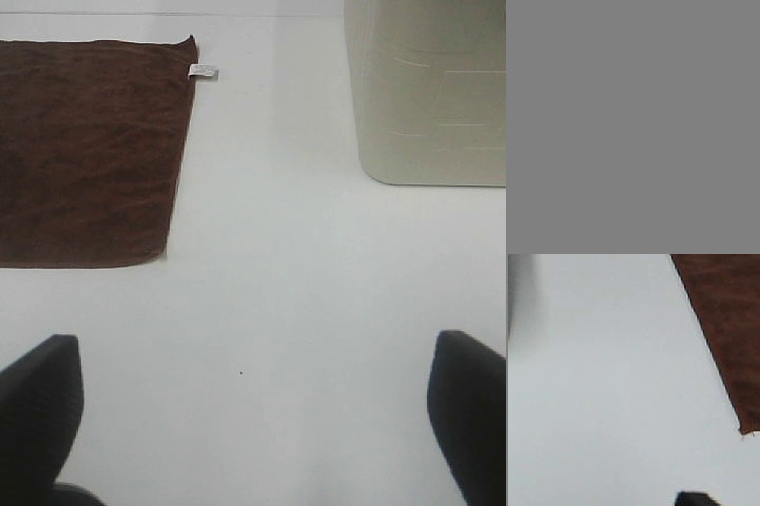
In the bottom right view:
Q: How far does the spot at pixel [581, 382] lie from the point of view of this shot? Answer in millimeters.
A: approximately 467 mm
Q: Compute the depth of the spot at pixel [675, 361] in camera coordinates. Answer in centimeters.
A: approximately 48.9 cm
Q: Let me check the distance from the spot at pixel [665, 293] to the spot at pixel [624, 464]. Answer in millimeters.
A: approximately 192 mm
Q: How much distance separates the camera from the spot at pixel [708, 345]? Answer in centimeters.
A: approximately 50.4 cm
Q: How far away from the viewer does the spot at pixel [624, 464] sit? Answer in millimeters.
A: approximately 419 mm
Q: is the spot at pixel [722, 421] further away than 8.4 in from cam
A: yes
